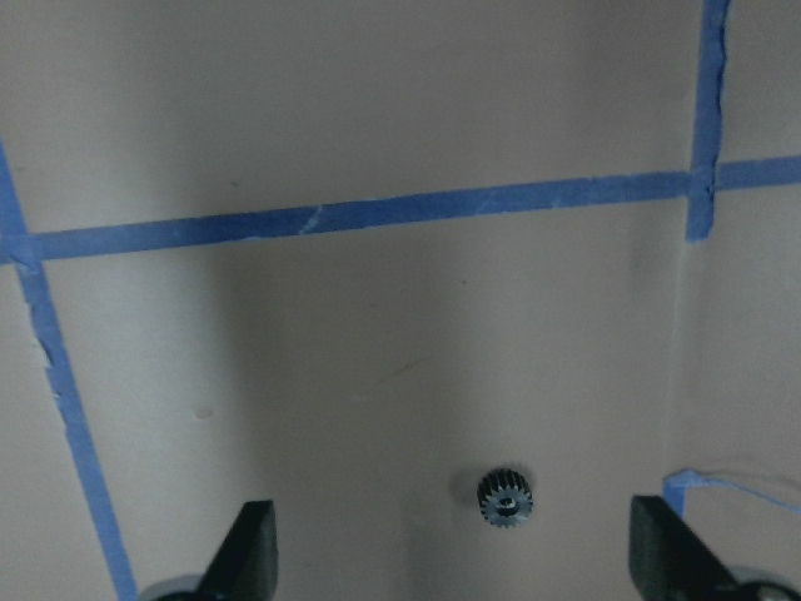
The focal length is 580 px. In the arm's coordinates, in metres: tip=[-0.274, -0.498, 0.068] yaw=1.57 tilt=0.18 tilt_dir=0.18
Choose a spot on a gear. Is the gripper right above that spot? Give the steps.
Gear: at (505, 493)
Going straight down, the gripper lands at: (430, 395)
Offset right in the image ≈ 0.029 m
Offset up in the image ≈ -0.039 m
Image right, in the arm's axes = (cos(yaw), sin(yaw)) = (cos(1.57), sin(1.57)) = (0.001, 1.000)
Image up, in the arm's axes = (-sin(yaw), cos(yaw)) = (-1.000, 0.001)
Move = offset right · image right + offset up · image up = 0.029 · (0.001, 1.000) + (-0.039) · (-1.000, 0.001) = (0.039, 0.029) m
New position = tip + move = (-0.274, -0.498) + (0.039, 0.029) = (-0.235, -0.469) m
Length of the move = √(0.039² + 0.029²) = 0.049 m
Lined up (within 0.02 m)? 0.049 ≥ 0.02, so no
